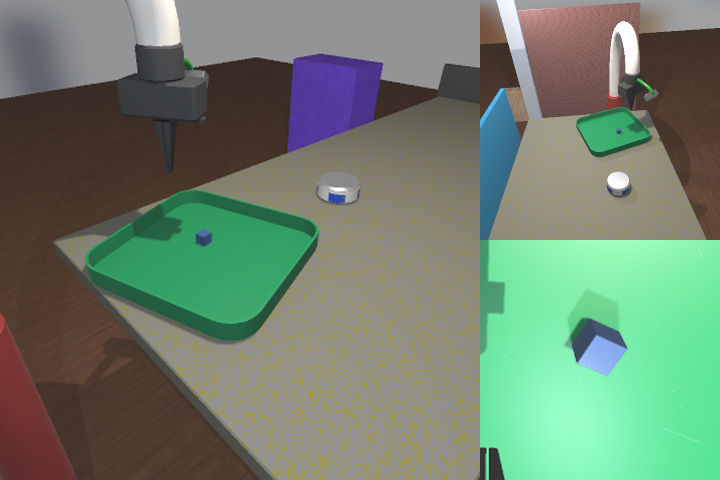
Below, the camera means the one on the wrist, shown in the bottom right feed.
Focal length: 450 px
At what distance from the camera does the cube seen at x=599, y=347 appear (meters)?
0.239
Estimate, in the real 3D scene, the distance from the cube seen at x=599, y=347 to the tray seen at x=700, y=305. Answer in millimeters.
60
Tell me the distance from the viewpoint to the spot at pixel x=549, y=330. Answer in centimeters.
24.9
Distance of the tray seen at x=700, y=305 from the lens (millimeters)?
259
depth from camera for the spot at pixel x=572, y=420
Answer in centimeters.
28.6
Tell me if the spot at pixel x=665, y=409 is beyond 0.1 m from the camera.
Yes.
